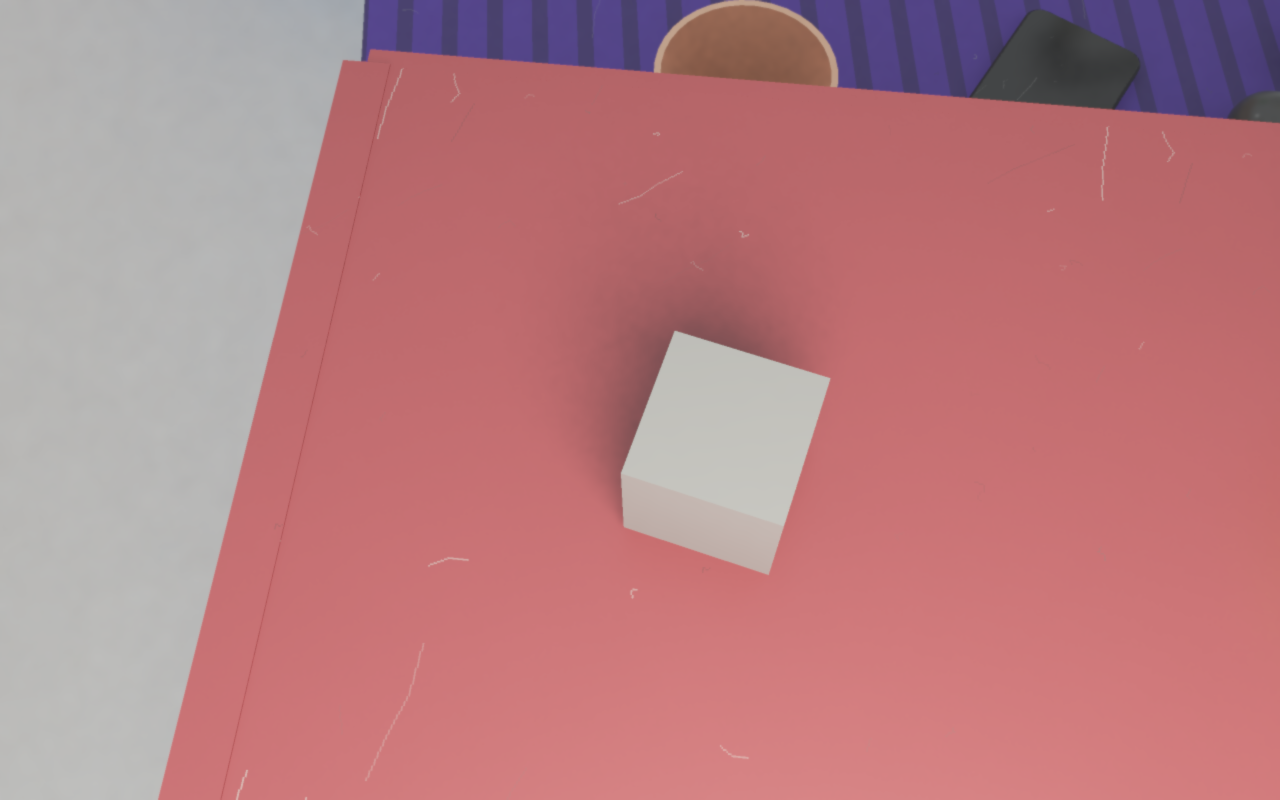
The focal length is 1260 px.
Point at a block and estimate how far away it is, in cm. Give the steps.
Position in the image: (720, 451)
Edge pixels: (687, 547), (748, 353)
Size in the image = √((748 - 687)² + (547 - 353)²) = 203 px
Real size ≈ 3.3 cm
Distance = focal length × real size / size in the image = 1260 × 3.3 / 203 = 20.5 cm
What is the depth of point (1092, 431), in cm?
21.6
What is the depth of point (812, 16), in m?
0.729
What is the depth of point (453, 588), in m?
0.206
